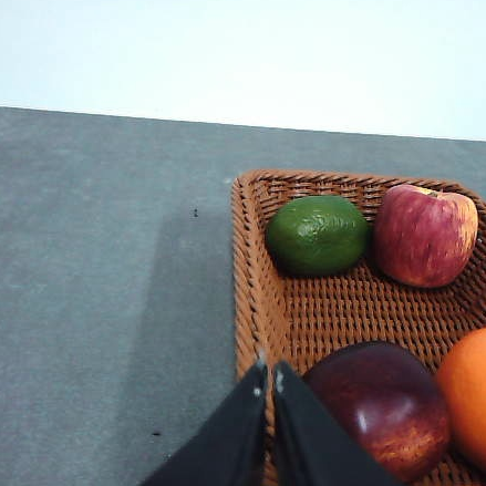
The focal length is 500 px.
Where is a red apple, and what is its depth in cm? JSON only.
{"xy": [423, 227], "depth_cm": 33.4}
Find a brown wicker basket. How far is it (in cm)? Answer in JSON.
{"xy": [293, 319], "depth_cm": 32.7}
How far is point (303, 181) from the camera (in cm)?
40.5
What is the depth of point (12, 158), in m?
0.538
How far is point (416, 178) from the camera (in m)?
0.419
